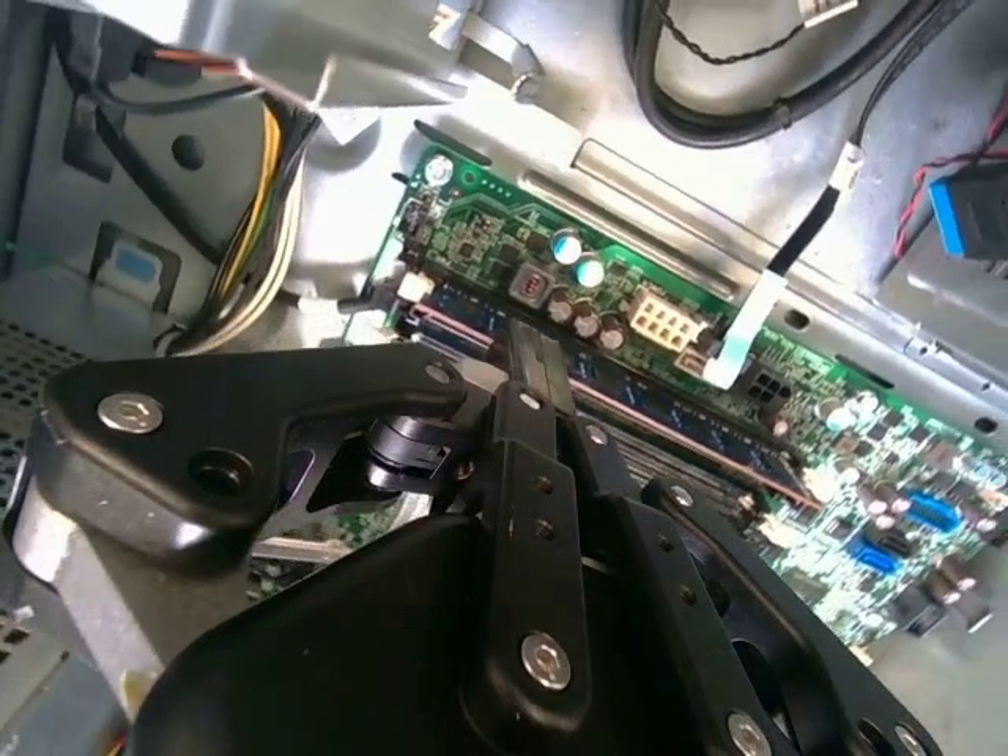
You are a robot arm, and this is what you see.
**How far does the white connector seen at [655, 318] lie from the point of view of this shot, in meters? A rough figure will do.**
Maybe 0.18 meters.

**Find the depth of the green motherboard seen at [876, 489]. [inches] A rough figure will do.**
I'd say 9 inches.

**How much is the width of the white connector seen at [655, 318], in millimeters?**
Probably around 11 millimeters.

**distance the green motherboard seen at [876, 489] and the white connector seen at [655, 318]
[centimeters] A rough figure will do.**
My estimate is 11 centimeters.

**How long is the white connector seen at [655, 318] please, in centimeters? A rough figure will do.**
Best guess, 2 centimeters.

